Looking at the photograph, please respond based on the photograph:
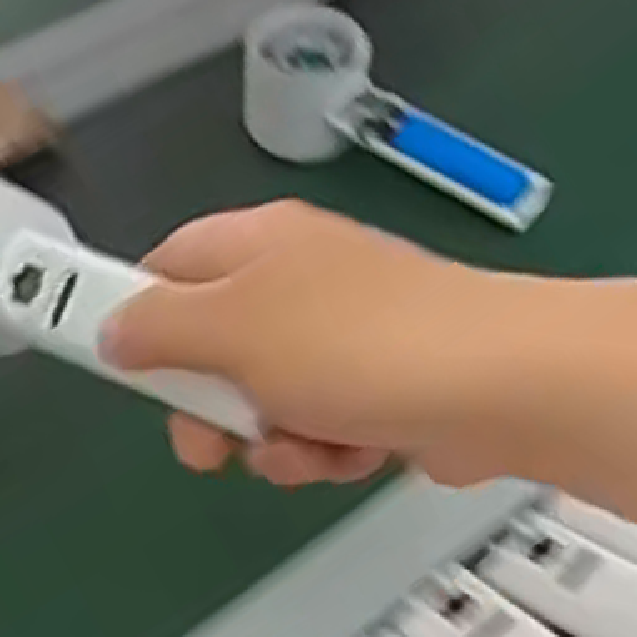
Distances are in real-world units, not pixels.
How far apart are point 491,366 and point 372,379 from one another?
0.031 meters

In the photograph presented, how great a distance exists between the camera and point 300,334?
34.4 centimetres

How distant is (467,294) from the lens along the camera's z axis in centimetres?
33.4

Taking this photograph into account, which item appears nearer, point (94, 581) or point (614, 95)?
point (94, 581)

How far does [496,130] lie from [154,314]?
2.413 ft

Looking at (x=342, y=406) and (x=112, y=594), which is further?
(x=112, y=594)

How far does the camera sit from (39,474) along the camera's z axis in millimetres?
796

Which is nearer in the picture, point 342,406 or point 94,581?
point 342,406

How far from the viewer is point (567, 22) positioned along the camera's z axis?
1.019m

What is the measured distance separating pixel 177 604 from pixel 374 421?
0.500 m

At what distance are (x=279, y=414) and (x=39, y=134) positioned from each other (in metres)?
0.387

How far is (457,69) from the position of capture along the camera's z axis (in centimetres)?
105.8

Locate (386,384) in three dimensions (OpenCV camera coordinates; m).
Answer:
(0.017, 0.017, 0.338)

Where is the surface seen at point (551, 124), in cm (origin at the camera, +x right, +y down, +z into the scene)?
(18.7, -15.6, 105.1)

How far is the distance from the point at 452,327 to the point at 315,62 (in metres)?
0.334

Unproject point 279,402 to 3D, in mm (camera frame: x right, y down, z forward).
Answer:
(-10, 22, 347)

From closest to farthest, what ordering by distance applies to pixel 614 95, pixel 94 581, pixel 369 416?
1. pixel 369 416
2. pixel 94 581
3. pixel 614 95

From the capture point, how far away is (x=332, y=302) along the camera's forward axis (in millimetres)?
343

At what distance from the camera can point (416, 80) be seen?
3.497ft

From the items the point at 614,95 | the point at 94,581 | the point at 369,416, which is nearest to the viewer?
the point at 369,416

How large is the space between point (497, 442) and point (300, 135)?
33.9 cm

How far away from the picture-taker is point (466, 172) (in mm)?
619

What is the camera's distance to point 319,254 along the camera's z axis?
351 millimetres
